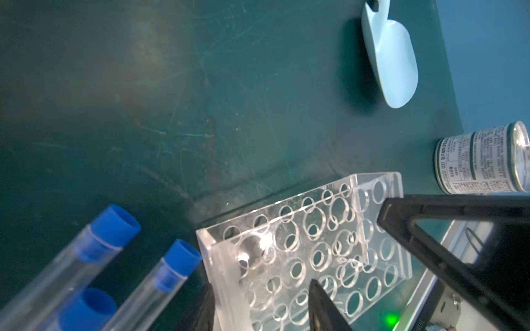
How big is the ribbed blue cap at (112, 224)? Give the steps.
True size ≈ 1.6 cm
Edges: (101, 213), (128, 241)
Size in the image = √((128 − 101)² + (241 − 213)²) = 39 px
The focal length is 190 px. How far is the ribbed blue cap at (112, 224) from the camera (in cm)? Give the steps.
Distance = focal length × true size ÷ size in the image = 190 × 1.6 ÷ 39 = 7.8 cm
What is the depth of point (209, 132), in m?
0.102
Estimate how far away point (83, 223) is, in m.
0.078
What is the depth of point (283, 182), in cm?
12.5
